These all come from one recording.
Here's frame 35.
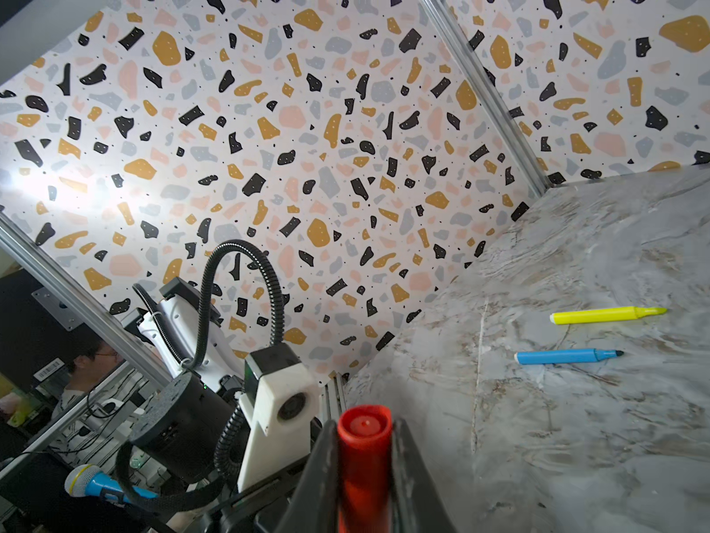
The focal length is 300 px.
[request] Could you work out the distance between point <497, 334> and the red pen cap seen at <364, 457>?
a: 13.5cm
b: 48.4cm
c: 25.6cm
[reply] b
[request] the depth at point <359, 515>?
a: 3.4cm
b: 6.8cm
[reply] b
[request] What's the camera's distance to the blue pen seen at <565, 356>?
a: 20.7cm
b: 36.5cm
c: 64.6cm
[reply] b
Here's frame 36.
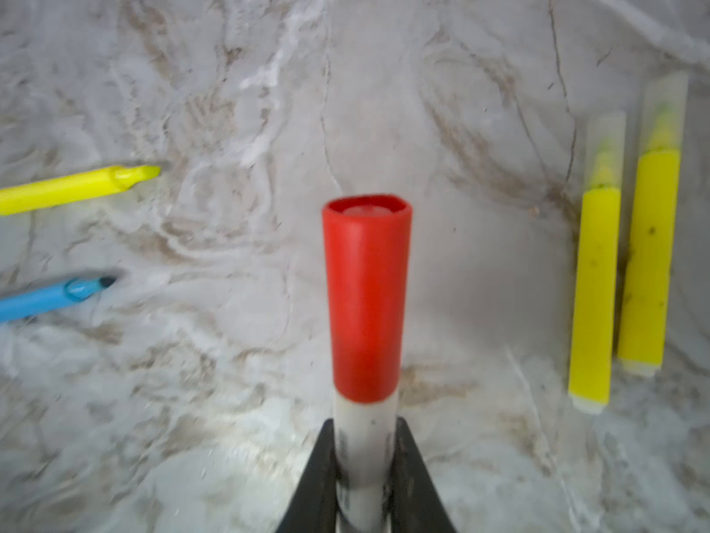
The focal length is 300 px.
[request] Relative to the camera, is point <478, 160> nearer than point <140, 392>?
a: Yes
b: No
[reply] a
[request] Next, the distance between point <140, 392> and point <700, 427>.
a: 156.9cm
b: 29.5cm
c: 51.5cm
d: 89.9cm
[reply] b
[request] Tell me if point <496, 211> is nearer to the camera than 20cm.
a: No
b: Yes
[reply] b
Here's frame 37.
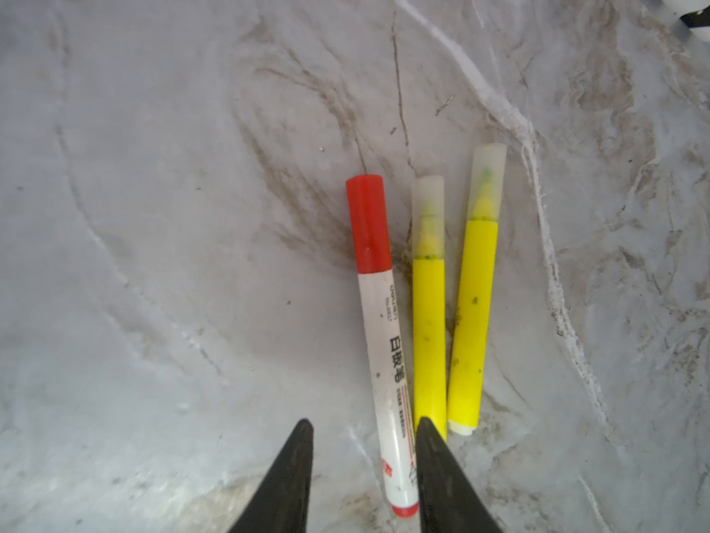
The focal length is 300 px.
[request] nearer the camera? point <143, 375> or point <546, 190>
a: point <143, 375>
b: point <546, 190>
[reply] a
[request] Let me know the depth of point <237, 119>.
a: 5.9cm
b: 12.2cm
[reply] b
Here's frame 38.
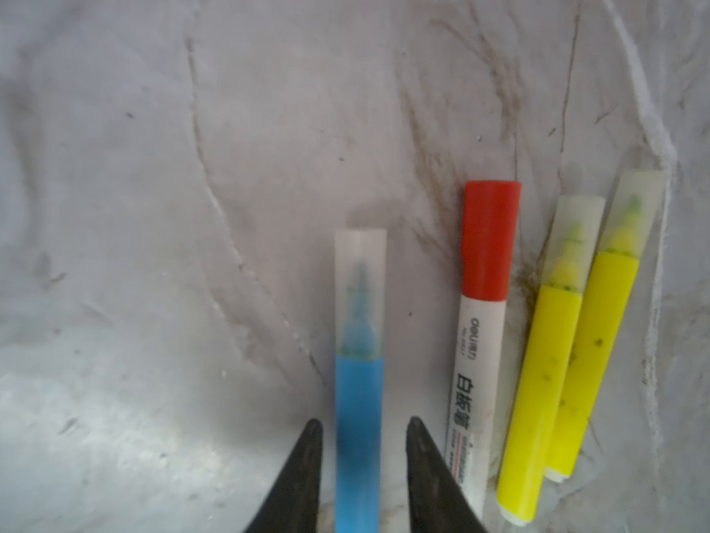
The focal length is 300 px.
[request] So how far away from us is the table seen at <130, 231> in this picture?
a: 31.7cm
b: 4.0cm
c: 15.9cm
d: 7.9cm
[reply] d
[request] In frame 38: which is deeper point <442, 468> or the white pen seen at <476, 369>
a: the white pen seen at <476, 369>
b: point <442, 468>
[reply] a
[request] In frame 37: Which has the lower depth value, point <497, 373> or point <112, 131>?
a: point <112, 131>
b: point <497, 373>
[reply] a
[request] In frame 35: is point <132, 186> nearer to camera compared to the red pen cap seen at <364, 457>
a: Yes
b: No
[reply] b
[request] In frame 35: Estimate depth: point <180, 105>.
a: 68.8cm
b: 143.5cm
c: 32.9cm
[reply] a
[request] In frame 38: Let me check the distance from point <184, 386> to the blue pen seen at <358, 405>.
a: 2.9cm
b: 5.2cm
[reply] b
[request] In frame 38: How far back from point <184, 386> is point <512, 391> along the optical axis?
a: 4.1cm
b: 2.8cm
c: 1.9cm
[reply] a
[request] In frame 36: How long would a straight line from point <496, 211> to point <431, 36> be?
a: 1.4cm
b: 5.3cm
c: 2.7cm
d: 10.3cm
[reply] d
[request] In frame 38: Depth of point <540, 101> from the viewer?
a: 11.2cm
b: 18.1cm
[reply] a
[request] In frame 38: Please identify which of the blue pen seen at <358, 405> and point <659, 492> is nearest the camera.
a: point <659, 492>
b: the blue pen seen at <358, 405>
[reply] b
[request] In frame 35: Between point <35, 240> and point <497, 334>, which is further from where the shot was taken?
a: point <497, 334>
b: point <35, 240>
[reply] b
